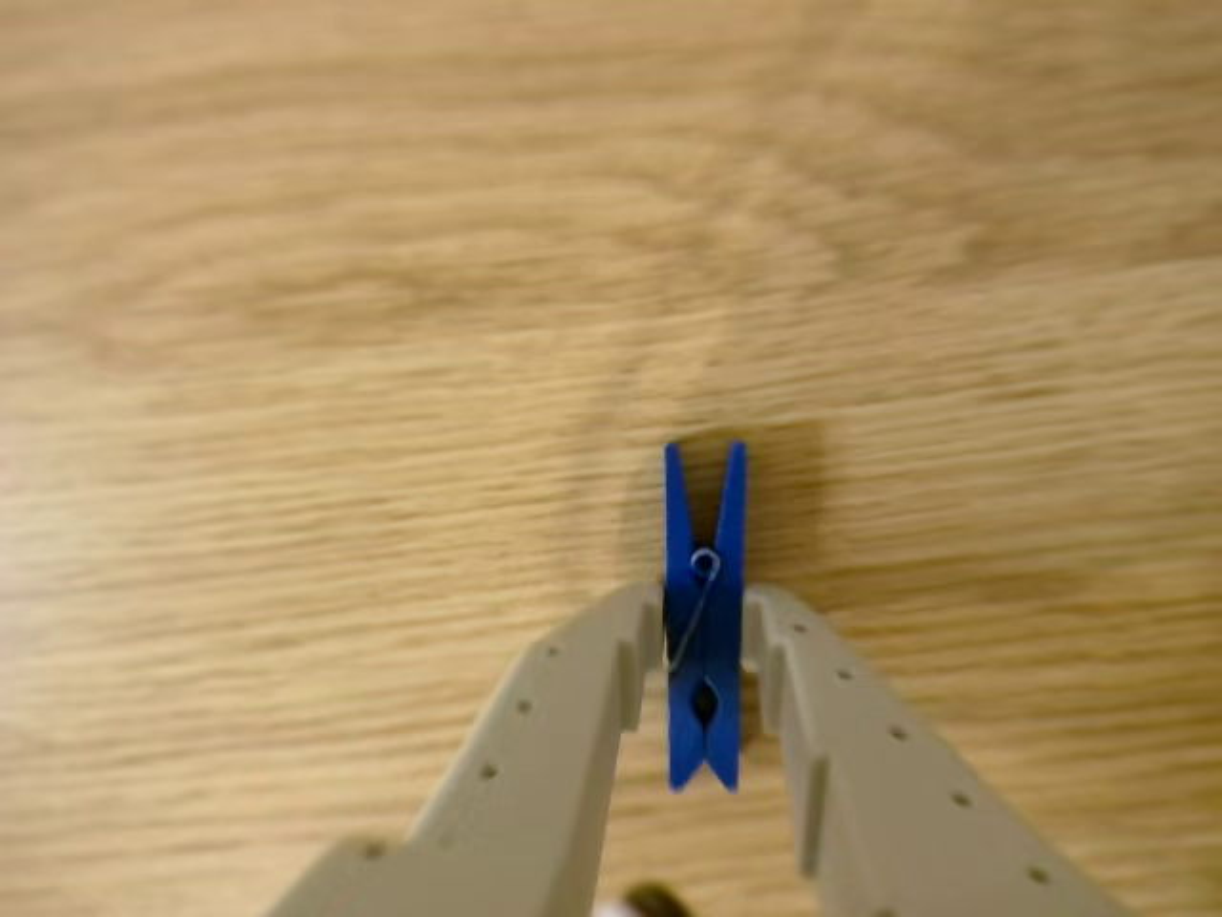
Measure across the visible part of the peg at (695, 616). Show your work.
True size ≈ 1.1 cm
Edges: (665, 616), (741, 617)
Apparent size = sqrt((741 - 665)^2 + (617 - 616)^2) = 76 px
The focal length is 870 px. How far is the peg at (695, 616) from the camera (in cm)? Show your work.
Distance = focal length * true size / apparent size = 870 * 1.1 / 76 = 12.6 cm
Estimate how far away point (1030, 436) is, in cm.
12.3
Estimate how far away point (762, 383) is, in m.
0.125
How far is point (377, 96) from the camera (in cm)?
12.1
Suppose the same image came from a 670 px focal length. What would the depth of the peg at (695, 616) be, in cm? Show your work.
Distance = focal length * true size / apparent size = 670 * 1.1 / 76 = 9.7 cm
